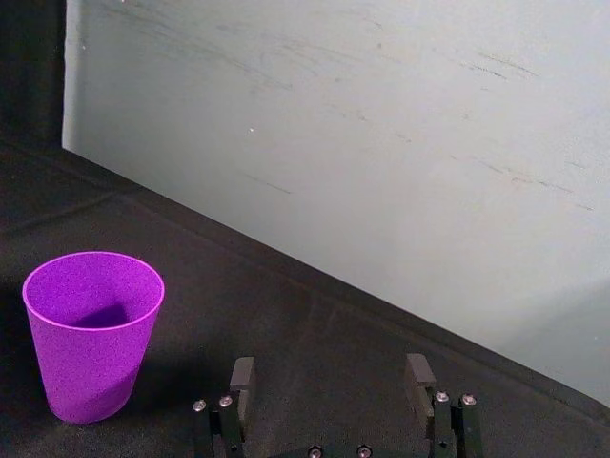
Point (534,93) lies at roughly 0.551m from the camera.
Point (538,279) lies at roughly 0.641m from the camera.
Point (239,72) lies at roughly 0.682m from the camera.
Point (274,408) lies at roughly 0.266m from the camera.
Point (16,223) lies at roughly 0.343m from the camera.
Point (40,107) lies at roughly 0.763m from the camera.
